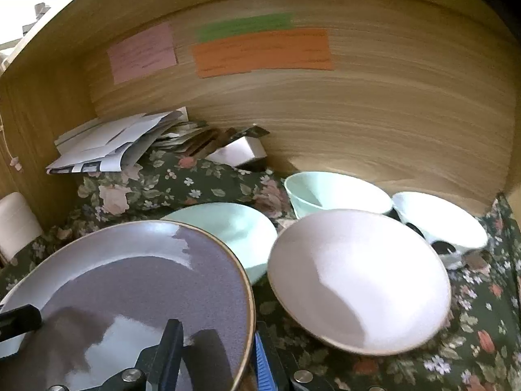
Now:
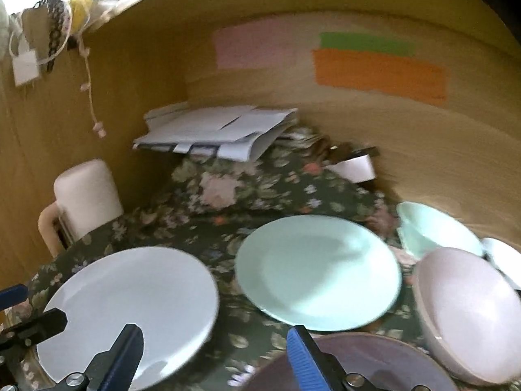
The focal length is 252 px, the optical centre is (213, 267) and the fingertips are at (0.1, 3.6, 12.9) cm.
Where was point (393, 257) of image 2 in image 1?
[275, 230]
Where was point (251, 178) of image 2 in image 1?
[136, 183]
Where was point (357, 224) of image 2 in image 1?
[242, 205]
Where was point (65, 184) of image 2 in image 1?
out of view
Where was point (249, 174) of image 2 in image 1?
[134, 179]
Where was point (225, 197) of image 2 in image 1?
[121, 204]
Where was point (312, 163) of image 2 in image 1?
[186, 157]
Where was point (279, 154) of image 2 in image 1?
[156, 155]
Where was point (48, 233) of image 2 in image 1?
out of view
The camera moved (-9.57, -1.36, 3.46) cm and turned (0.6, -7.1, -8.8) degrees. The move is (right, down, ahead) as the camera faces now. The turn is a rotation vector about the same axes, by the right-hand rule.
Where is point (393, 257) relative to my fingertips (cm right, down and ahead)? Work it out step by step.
Same point in image 1: (275, 230)
Lens distortion: too large to triangulate
Depth by eye ≈ 23.4 cm
Right of the camera ≈ 20.5 cm
Down from the camera ≈ -1.1 cm
From the fingertips = (right, down, depth) - fingertips = (20.5, -1.1, 23.4) - (0.1, 3.6, 12.9) = (20.4, -4.7, 10.5) cm
Between the fingers? no
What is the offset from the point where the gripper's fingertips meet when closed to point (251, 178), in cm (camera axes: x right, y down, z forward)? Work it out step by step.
Same point in image 1: (136, 183)
Lens distortion: too large to triangulate
Depth by eye ≈ 30.6 cm
Right of the camera ≈ 4.8 cm
Down from the camera ≈ -11.3 cm
From the fingertips = (right, down, depth) - fingertips = (4.8, -11.3, 30.6) - (0.1, 3.6, 12.9) = (4.7, -14.9, 17.7) cm
Between the fingers? no
